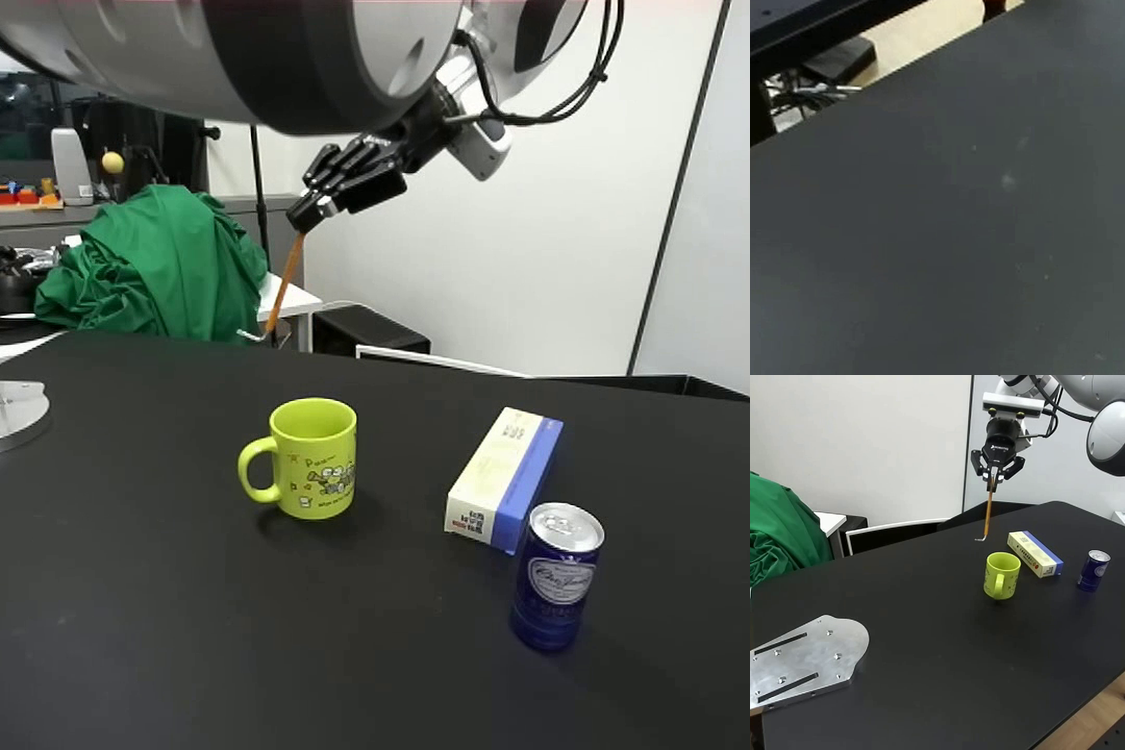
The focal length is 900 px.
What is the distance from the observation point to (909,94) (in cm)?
59.9

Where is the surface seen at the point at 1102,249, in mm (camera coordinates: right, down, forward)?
(93, 35, 506)

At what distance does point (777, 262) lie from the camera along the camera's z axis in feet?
1.72

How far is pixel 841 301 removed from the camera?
0.51m

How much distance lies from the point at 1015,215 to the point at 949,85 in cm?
11.4

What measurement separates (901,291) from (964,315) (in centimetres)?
3.8

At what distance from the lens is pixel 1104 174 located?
0.54 m

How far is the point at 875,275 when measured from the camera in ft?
1.68

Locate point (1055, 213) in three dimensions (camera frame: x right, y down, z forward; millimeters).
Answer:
(69, 15, 526)

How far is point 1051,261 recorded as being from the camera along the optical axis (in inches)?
19.90

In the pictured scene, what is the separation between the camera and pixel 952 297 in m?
0.50

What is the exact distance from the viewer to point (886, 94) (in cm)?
60.0

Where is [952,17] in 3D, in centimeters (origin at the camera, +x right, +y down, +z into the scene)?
(3.3, -32.0, 175.6)

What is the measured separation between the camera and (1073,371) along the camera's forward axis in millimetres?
461

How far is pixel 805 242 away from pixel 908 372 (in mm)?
104
